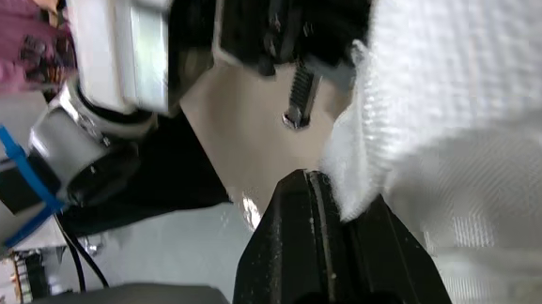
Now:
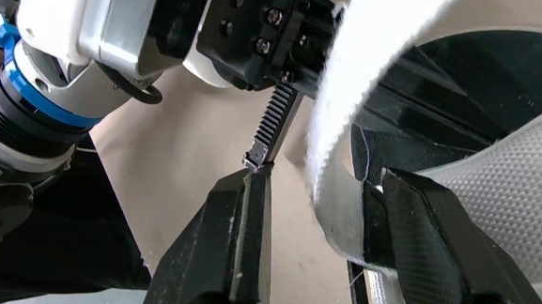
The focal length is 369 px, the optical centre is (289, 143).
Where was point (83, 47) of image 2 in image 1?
[127, 99]
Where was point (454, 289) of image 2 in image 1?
on the gripper
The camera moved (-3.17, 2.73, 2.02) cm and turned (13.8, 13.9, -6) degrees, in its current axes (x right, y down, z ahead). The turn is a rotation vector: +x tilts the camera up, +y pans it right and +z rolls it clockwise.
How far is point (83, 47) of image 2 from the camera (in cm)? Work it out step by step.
Same point in image 1: (127, 99)
Lens distortion: small
With the camera's turn undone = (127, 99) rotated by (-13.8, -13.9, 6) degrees = (8, 164)
Parallax in y = 164 - 47 = 117 px
Pixels from centre = 164 - 143 = 21 px
Depth = (focal length · move down - pixels from centre · move ahead) / parallax = (369 · 2.73 - 21 · 2.02) / 117 = (1007.37 - 42.42) / 117 = 964.95 / 117 = 8.2 cm
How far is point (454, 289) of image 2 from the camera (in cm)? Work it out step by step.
Same point in image 1: it moves with the camera, so can't triangulate
Depth by eye ≈ 5.9 cm
